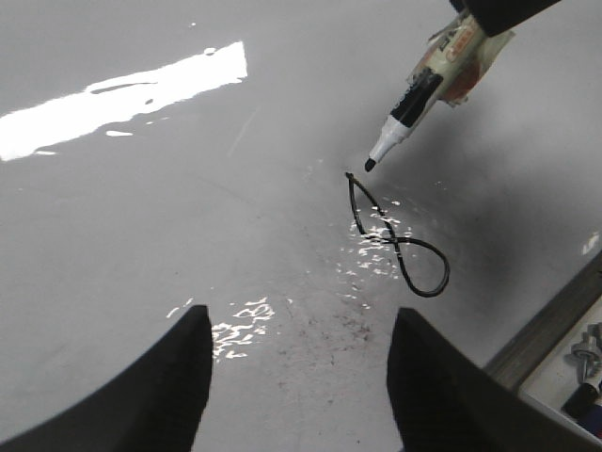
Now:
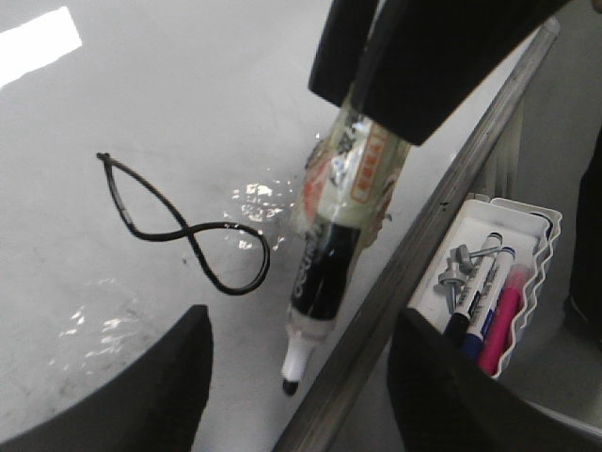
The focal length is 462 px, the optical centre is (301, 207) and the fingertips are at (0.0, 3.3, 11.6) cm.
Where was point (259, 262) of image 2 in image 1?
[440, 276]
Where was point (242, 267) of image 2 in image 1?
[428, 276]
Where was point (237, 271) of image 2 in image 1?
[424, 278]
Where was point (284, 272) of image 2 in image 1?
[459, 290]
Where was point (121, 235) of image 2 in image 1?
[353, 232]
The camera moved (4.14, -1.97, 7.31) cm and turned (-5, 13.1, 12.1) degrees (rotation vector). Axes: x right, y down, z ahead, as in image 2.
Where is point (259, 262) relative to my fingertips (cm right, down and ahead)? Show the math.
Same point in image 1: (440, 276)
Lens distortion: small
Without the rotation = (440, 276) rotated by (5, -13.1, -12.1) degrees = (337, 215)
Shift in x = 337 − 259 = 78 px
Pixels from centre = 337 − 301 = 36 px
Depth = (focal length × move right − pixels from centre × move ahead) / shift = (462 × 4.14 − 36 × 7.31) / 78 = (1912.68 − 263.16) / 78 = 1649.52 / 78 = 21.1 cm
Right of the camera = (x − centre x) × depth / focal length = (259 − 301) × 21.1 / 462 = -1.9 cm
Down from the camera = (y − centre y) × depth / focal length = (262 − 207) × 21.1 / 462 = 2.5 cm
From the fingertips = (right, down, depth) − fingertips = (-1.9, 2.5, 21.1) − (0.0, 3.3, 11.6) = (-1.9, -0.8, 9.5) cm
Between the fingers? no
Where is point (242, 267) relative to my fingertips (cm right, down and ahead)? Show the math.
Same point in image 1: (428, 276)
Lens distortion: small
Without the rotation = (428, 276) rotated by (5, -13.1, -12.1) degrees = (326, 218)
Shift in x = 326 − 242 = 84 px
Pixels from centre = 326 − 301 = 25 px
Depth = (focal length × move right − pixels from centre × move ahead) / shift = (462 × 4.14 − 25 × 7.31) / 84 = (1912.68 − 182.75) / 84 = 1729.93 / 84 = 20.6 cm
Right of the camera = (x − centre x) × depth / focal length = (242 − 301) × 20.6 / 462 = -2.6 cm
Down from the camera = (y − centre y) × depth / focal length = (267 − 207) × 20.6 / 462 = 2.7 cm
From the fingertips = (right, down, depth) − fingertips = (-2.6, 2.7, 20.6) − (0.0, 3.3, 11.6) = (-2.6, -0.6, 9.0) cm
Between the fingers? no
